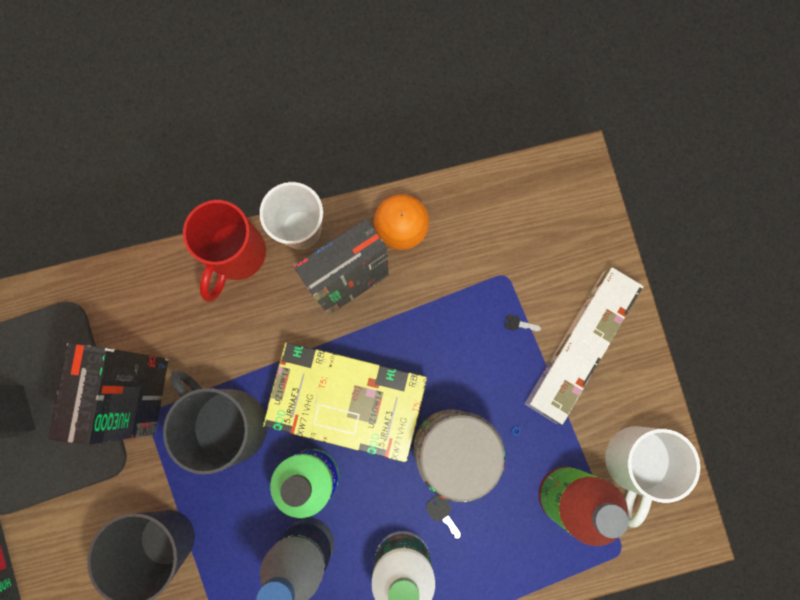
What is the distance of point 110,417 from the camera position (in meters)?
0.698

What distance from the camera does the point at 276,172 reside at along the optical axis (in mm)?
1588

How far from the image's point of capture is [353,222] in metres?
0.875

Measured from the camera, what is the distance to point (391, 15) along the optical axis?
1641 millimetres

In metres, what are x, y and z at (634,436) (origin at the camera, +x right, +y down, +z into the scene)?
(0.258, 0.150, 0.776)

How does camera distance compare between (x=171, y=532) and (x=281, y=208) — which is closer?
(x=171, y=532)

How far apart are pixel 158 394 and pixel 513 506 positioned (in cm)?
43.7

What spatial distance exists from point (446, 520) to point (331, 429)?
178 millimetres

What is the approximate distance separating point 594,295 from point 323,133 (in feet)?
3.111

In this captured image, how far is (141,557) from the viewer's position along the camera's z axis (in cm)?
80.3

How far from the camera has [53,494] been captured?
819 mm

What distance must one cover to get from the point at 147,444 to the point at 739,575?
1.258 metres

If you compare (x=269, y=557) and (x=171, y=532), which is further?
(x=171, y=532)

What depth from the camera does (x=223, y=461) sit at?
83.0 centimetres

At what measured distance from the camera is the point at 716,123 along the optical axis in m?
1.608

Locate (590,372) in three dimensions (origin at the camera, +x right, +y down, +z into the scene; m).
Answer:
(0.220, 0.084, 0.814)

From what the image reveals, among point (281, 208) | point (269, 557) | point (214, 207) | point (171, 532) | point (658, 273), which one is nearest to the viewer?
point (269, 557)

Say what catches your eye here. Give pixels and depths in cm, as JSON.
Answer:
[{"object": "jar", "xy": [459, 455], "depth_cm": 69.1}, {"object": "box", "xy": [345, 402], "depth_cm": 78.4}]
